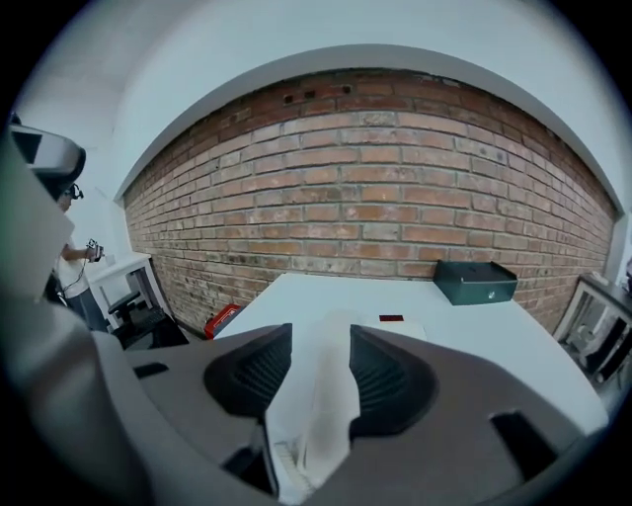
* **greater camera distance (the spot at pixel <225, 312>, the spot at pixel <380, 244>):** the spot at pixel <225, 312>
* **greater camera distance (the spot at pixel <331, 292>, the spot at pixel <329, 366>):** the spot at pixel <331, 292>
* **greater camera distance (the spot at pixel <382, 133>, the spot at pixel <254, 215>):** the spot at pixel <254, 215>
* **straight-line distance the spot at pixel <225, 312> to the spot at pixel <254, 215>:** 50.5 centimeters
